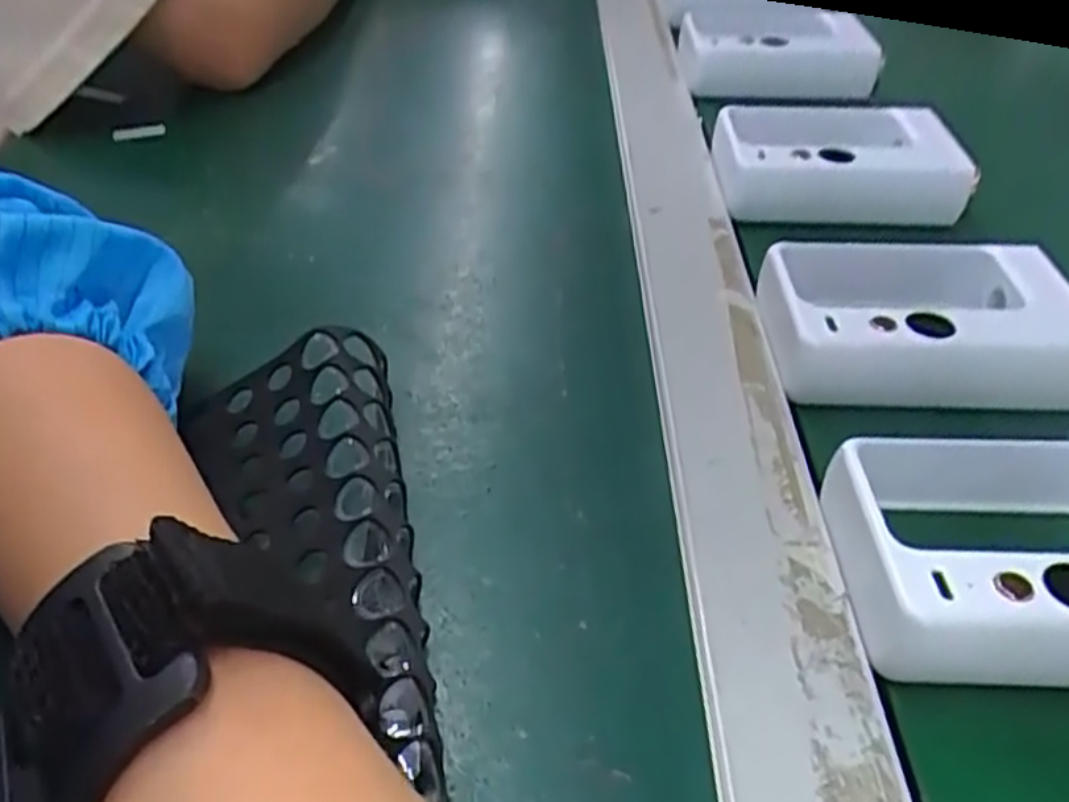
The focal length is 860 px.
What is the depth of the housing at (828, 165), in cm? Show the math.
Endpoints: (715, 165), (976, 165)
Actual size: about 11.2 cm
Size in pixels = 976 - 715 = 261 px
Depth = focal length * actual size / size in pixels = 860 * 11.2 / 261 = 36.9 cm
